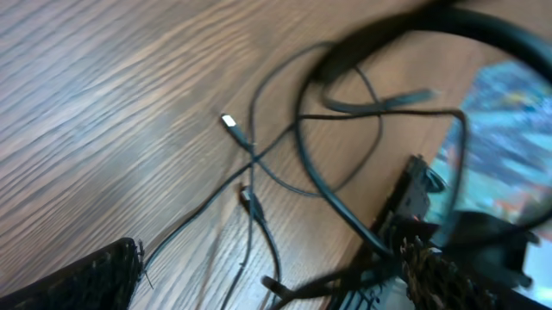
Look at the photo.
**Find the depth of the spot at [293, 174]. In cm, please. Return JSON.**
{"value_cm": 34.6}

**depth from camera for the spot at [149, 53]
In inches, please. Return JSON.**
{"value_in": 10.2}

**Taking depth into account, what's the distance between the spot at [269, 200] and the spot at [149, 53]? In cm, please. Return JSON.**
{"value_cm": 19.5}

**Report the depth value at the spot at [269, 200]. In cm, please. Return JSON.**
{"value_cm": 32.5}

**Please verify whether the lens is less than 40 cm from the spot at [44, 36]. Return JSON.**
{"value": true}

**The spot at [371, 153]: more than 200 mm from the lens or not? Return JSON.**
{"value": true}

